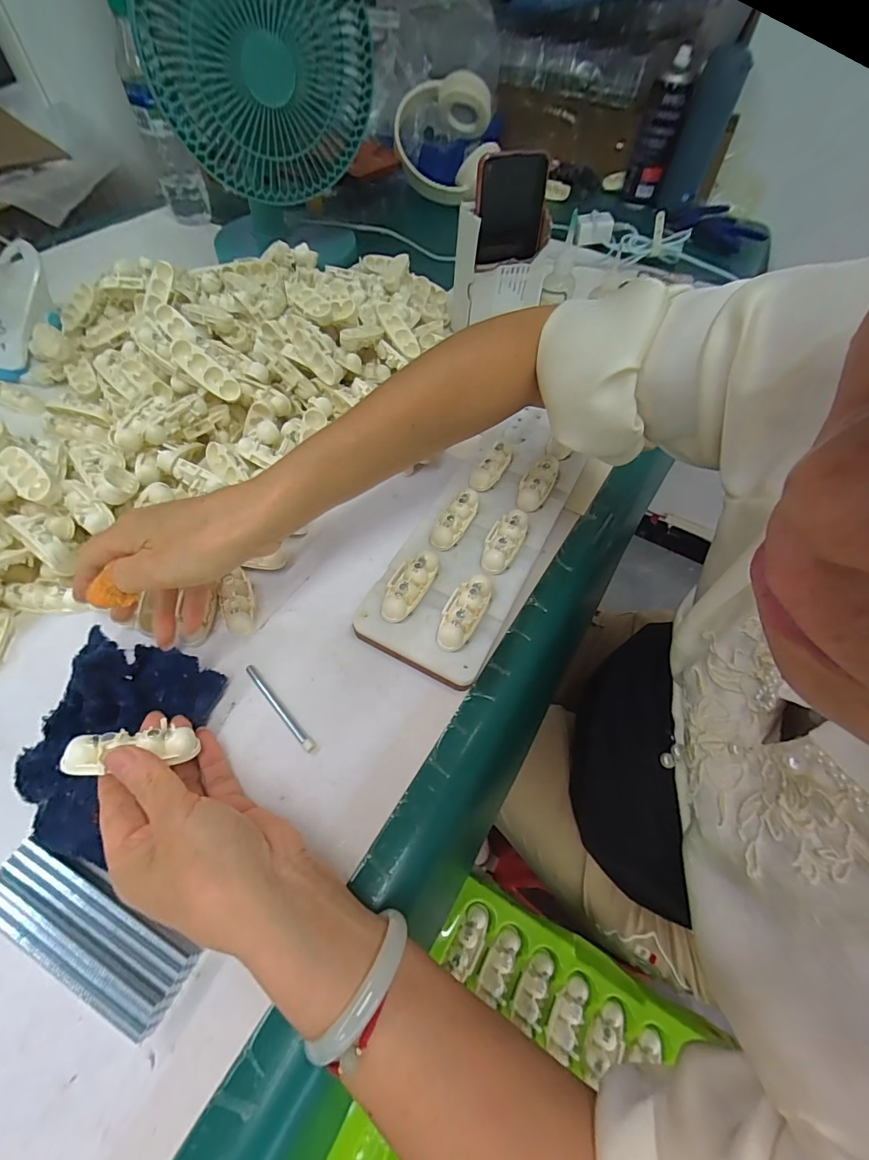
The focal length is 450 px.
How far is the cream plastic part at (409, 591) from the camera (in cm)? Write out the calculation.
Edge pixels: (432, 552), (386, 621)
Real span parallel to the image plane: about 6.2 cm
Span in pixels = sqrt((432 - 386)^2 + (621 - 552)^2) = 83 px
Distance from the camera = focal length * real span / span in pixels = 450 * 6.2 / 83 = 33.6 cm
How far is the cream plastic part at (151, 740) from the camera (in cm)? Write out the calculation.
Edge pixels: (59, 761), (200, 741)
Real span parallel to the image plane: about 7.8 cm
Span in pixels = sqrt((200 - 59)^2 + (761 - 741)^2) = 142 px
Distance from the camera = focal length * real span / span in pixels = 450 * 7.8 / 142 = 24.7 cm
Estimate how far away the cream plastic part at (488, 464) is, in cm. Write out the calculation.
Edge pixels: (507, 445), (475, 491)
Real span parallel to the image plane: about 5.0 cm
Span in pixels = sqrt((507 - 475)^2 + (491 - 445)^2) = 56 px
Distance from the camera = focal length * real span / span in pixels = 450 * 5.0 / 56 = 40.2 cm
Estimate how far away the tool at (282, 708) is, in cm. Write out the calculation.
Edge pixels: (246, 667), (314, 752)
Real span parallel to the image plane: about 7.4 cm
Span in pixels = sqrt((314 - 246)^2 + (752 - 667)^2) = 109 px
Distance from the camera = focal length * real span / span in pixels = 450 * 7.4 / 109 = 30.6 cm
